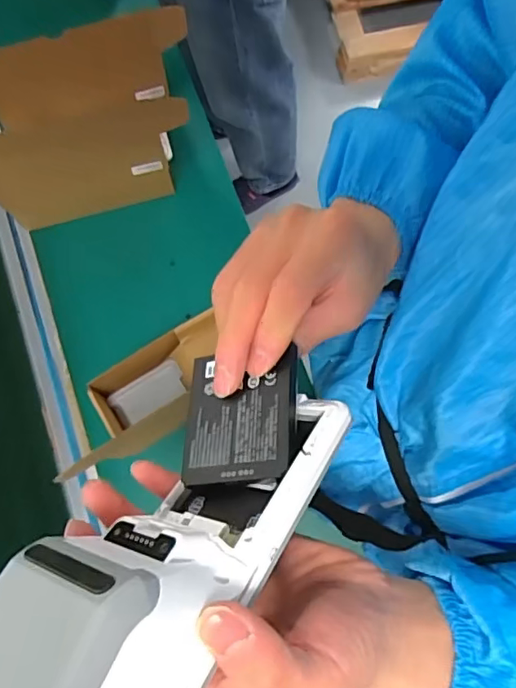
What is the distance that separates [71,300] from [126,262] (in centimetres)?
9.2

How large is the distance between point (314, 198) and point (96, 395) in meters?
1.544

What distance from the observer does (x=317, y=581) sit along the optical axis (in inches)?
11.57

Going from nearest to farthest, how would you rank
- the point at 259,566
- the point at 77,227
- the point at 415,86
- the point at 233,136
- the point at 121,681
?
the point at 121,681 → the point at 259,566 → the point at 415,86 → the point at 77,227 → the point at 233,136

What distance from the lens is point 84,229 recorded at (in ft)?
2.573

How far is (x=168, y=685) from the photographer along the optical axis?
0.203 m

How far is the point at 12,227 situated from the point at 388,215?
0.600m

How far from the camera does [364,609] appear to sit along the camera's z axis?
0.270m

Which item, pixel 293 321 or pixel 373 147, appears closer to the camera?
pixel 293 321

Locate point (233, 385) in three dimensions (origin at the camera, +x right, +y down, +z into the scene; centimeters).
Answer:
(-1.3, 2.1, 29.5)

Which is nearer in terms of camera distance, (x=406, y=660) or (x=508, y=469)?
(x=406, y=660)

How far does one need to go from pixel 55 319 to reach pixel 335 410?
1.897 feet

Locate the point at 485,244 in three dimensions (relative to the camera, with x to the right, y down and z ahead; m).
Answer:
(0.126, -0.056, 0.302)

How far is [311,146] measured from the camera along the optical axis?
1.881 meters

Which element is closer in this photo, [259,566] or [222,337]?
[259,566]

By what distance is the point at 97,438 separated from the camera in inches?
29.26

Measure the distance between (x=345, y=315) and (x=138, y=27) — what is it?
488mm

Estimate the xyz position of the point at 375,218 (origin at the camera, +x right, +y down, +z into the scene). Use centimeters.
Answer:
(7.7, -8.3, 35.6)

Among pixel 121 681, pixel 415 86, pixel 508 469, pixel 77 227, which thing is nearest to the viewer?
pixel 121 681

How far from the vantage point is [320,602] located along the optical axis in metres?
0.265

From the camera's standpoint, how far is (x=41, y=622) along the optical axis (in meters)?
0.213

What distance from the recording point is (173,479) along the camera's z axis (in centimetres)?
30.7

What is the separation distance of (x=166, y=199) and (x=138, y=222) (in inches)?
2.18
